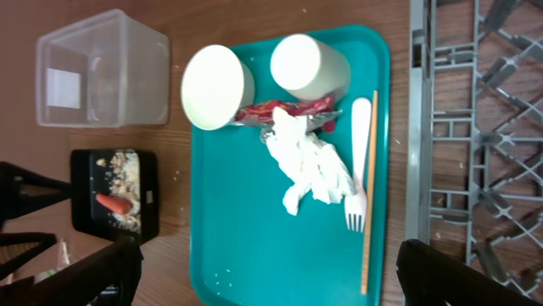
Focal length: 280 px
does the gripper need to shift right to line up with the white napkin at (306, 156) yes
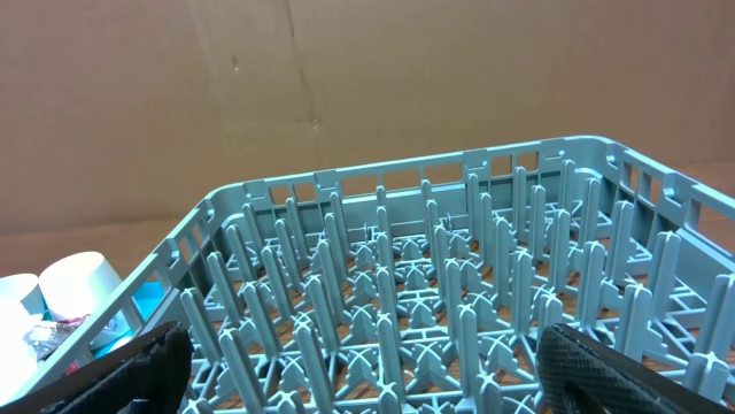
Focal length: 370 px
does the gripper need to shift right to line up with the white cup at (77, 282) no
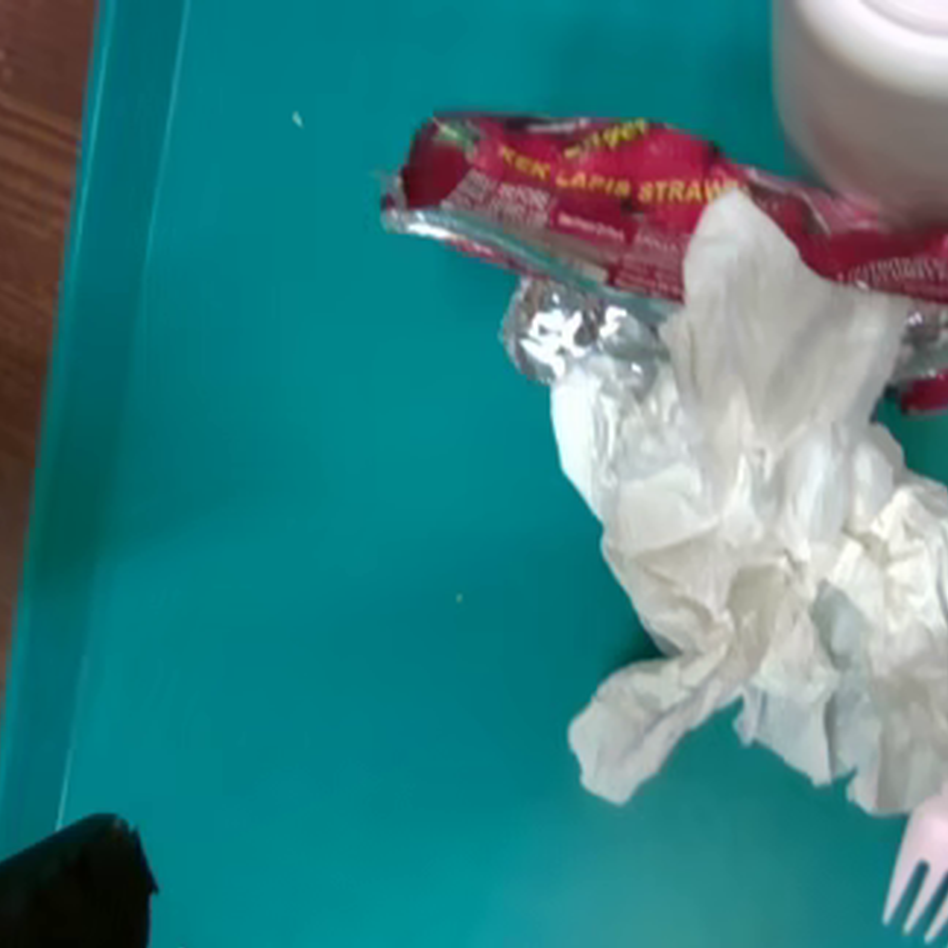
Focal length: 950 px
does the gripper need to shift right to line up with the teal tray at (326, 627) no
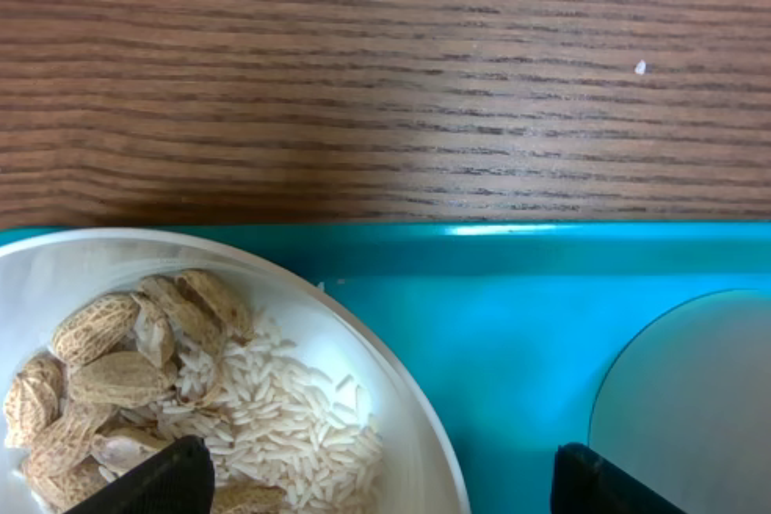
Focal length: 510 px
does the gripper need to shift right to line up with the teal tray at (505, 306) yes
